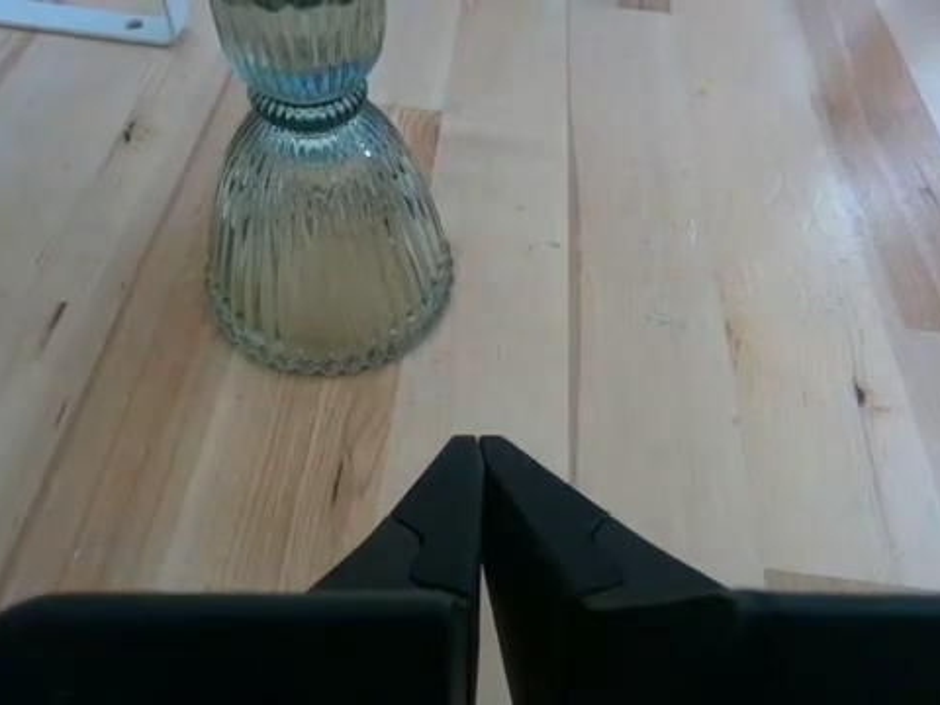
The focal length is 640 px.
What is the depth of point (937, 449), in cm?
16.6
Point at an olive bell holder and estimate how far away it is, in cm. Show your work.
Position in the image: (326, 232)
Edges: (216, 188), (427, 188)
Apparent size = 427 − 216 = 211 px
True size ≈ 5.7 cm
Distance from the camera = focal length × true size / apparent size = 640 × 5.7 / 211 = 17.3 cm
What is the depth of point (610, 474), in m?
0.16
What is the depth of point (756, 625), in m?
0.04
